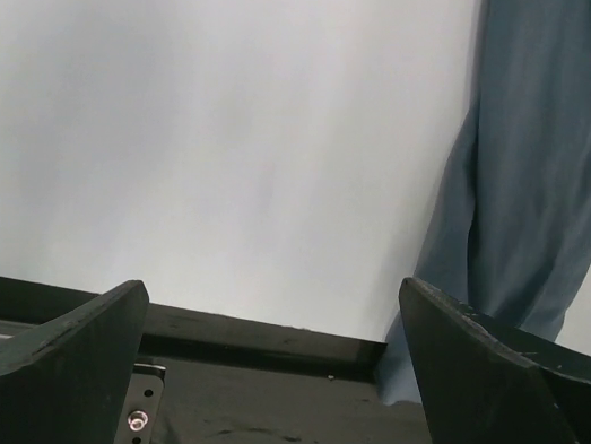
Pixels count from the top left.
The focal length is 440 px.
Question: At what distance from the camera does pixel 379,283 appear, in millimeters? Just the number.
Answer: 353

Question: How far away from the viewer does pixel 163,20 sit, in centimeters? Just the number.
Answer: 26.4

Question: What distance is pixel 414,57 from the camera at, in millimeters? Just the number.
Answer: 318

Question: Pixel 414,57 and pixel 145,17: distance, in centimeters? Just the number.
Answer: 18.2

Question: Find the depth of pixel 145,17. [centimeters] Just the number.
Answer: 26.0

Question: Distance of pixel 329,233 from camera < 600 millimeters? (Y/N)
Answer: Y

